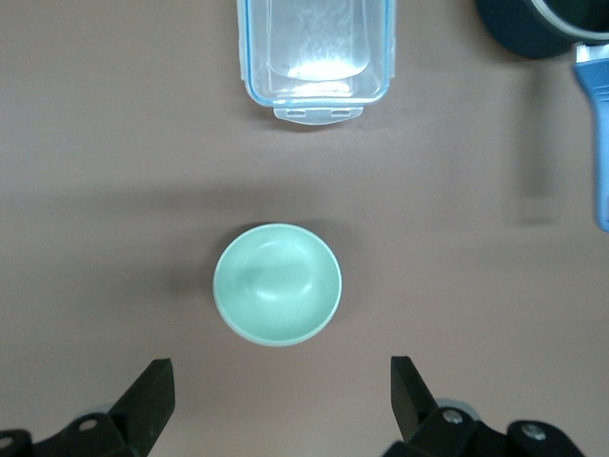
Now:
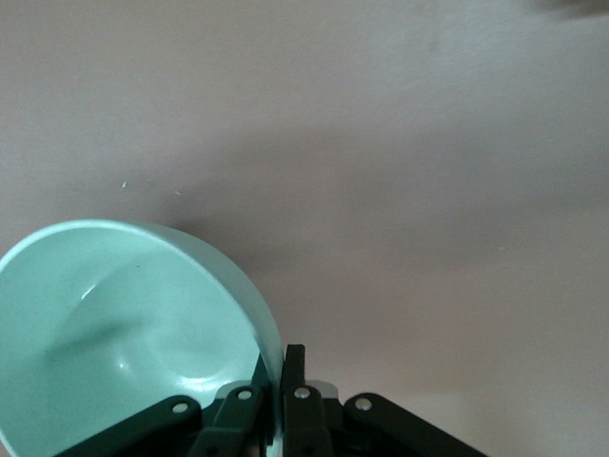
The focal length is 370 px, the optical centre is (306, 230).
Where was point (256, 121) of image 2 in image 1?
[7, 150]
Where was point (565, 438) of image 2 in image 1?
out of view
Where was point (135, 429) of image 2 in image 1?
on the gripper
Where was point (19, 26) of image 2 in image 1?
out of view
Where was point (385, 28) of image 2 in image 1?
[123, 101]
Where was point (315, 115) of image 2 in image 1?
[60, 156]
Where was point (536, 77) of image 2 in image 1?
[235, 161]
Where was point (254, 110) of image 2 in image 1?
[6, 141]
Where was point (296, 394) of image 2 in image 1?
on the gripper
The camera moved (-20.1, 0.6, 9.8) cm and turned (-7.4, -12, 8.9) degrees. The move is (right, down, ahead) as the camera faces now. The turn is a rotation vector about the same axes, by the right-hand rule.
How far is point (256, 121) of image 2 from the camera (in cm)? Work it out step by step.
Same point in image 1: (7, 150)
Lens distortion: small
Corrected for the turn = (7, 150) rotated by (7.4, 12, -8.9) degrees = (101, 150)
Parallax in x = 101 - 256 = -155 px
Pixels from centre = 101 - 306 = -205 px
Depth = (focal length * move right - pixels from centre * move ahead) / parallax = (370 * (-20.1) - (-205) * 9.8) / (-155) = (-7437 - (-2009)) / (-155) = -5428 / (-155) = 35.0 cm
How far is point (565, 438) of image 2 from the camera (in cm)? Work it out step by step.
Same point in image 1: out of view, so can't triangulate
Depth ~ 41.6 cm
